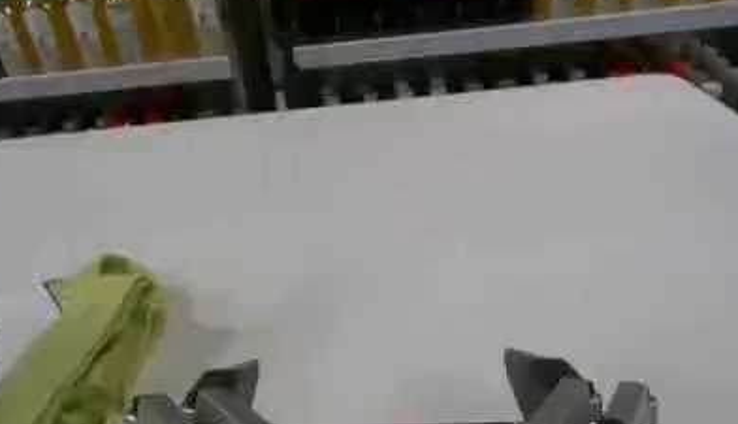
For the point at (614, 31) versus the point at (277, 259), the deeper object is the point at (614, 31).
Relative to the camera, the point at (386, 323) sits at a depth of 34.5 cm.
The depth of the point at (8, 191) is 54.5 cm.
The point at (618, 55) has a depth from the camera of 125.8 cm.
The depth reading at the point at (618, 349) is 31.1 cm.
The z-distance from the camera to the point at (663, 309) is 33.4 cm.
